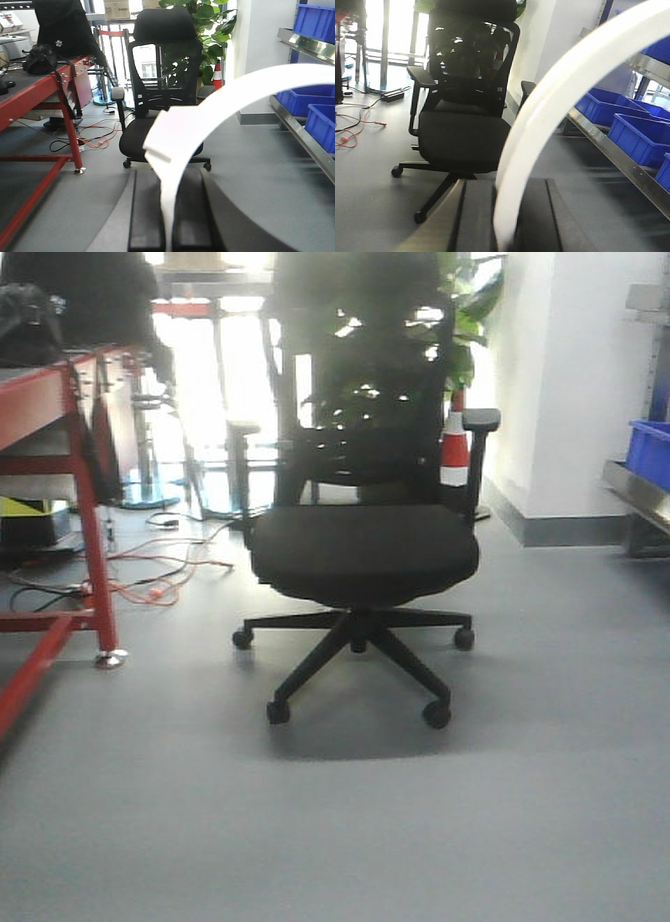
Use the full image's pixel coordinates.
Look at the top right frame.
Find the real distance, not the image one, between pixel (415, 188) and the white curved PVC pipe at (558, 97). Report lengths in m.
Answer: 1.735 meters
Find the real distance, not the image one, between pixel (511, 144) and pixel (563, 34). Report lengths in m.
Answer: 2.303 meters
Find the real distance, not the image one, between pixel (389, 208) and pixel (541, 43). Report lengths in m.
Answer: 1.492 meters
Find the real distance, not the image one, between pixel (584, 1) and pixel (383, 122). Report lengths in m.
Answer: 1.608 meters
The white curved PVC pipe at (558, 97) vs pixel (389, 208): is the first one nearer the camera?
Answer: yes
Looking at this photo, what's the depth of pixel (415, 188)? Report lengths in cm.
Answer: 171.5 centimeters
